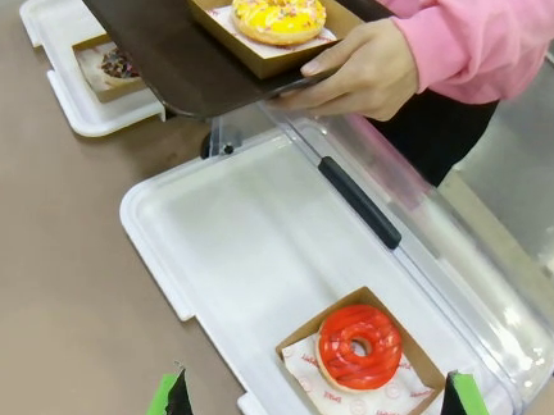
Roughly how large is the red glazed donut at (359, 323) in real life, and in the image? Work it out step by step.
Actual size ~ 9.0 cm
Edge pixels: (360, 305), (360, 390)
Size in pixels = 390 - 305 = 85 px
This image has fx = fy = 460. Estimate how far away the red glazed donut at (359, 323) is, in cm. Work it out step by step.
Distance from the camera = focal length * actual size / size in pixels = 460 * 9.0 / 85 = 48.7 cm
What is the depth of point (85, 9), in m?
0.71
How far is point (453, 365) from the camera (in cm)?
51.4
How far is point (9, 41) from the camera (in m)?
0.66
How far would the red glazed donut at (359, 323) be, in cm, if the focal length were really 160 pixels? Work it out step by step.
Distance from the camera = focal length * actual size / size in pixels = 160 * 9.0 / 85 = 16.9 cm
